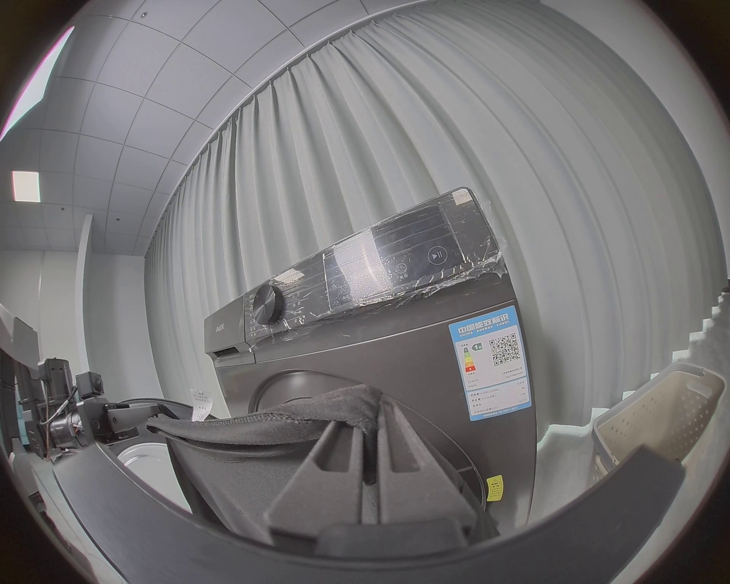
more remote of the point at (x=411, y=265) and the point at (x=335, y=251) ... the point at (x=335, y=251)
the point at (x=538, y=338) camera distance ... 505 millimetres
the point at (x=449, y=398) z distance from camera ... 179 millimetres
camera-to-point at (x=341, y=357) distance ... 229 millimetres
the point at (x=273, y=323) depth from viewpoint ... 266 millimetres
